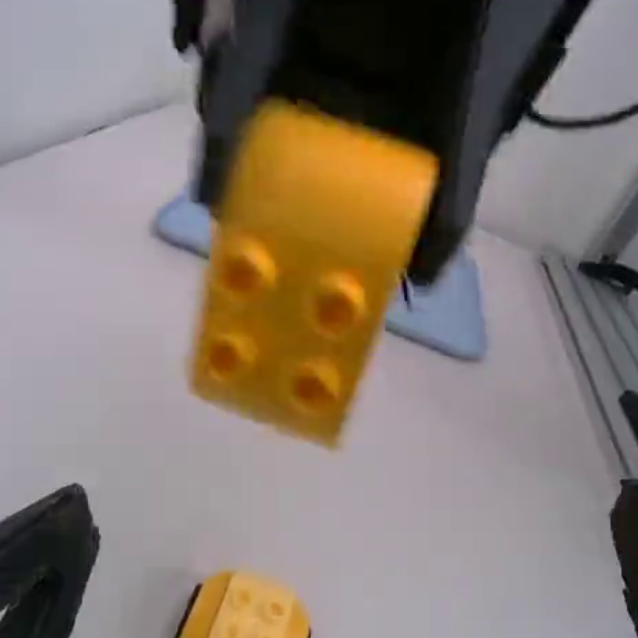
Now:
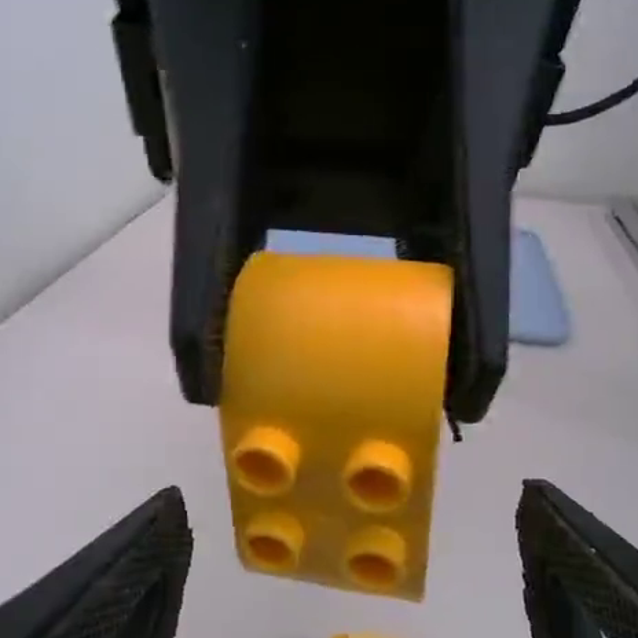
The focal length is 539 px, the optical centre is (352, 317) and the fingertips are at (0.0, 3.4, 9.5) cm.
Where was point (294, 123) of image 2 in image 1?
[323, 36]
